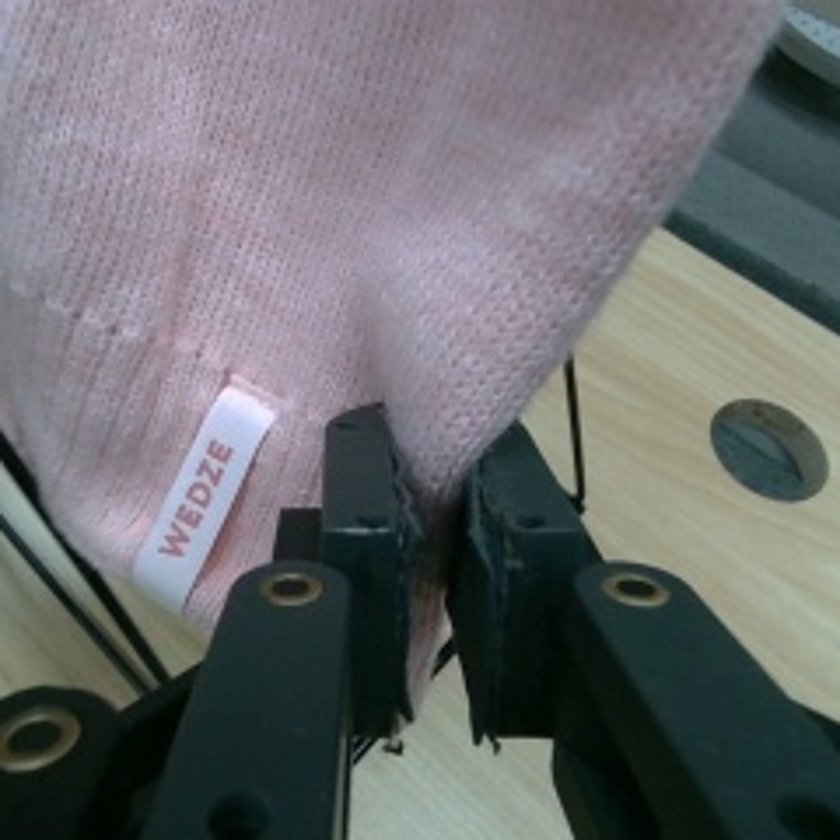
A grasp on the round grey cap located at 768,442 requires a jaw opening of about 2.0in.
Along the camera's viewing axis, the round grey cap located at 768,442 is 12.8in out.
